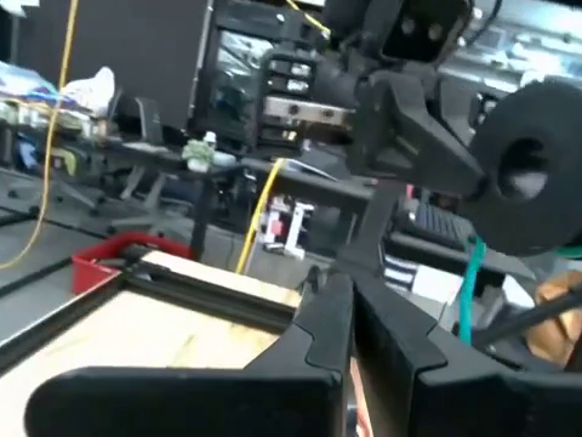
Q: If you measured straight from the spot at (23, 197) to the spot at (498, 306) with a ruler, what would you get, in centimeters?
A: Roughly 334.9 centimeters
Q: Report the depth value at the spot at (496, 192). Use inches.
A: Roughly 6.3 inches
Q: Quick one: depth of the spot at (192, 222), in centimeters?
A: Roughly 299.5 centimeters
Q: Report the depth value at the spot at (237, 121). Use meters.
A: Roughly 3.482 meters
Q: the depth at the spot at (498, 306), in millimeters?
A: Roughly 1448 millimeters
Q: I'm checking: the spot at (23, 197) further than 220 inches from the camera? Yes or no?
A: No
